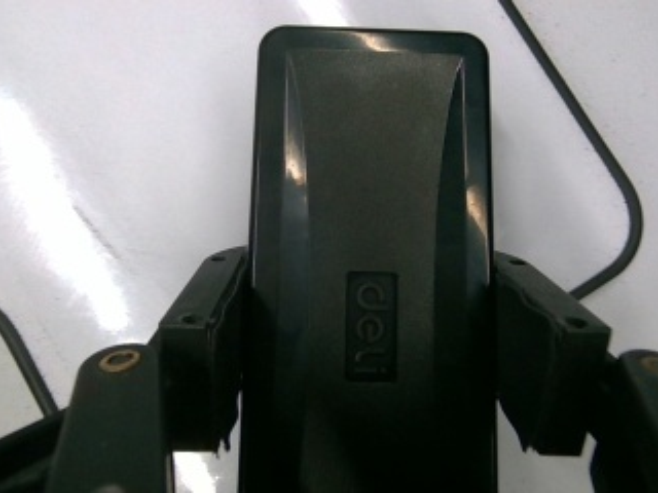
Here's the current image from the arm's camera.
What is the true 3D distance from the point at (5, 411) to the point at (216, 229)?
7 centimeters
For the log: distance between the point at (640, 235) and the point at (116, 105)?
15 centimeters
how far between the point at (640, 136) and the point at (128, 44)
15 centimeters
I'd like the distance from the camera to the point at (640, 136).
13 centimeters
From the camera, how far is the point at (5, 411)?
11 centimeters
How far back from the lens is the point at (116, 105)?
12 centimeters
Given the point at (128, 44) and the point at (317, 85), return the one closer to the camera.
the point at (317, 85)
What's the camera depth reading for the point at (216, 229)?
12 centimeters
